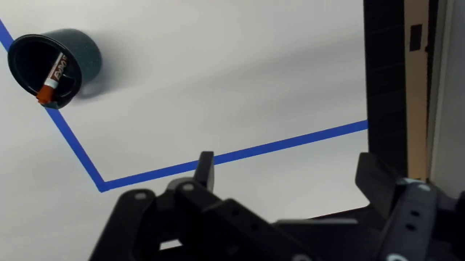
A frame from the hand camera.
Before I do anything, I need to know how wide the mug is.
129 mm

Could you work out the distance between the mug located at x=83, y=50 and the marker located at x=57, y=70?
50 mm

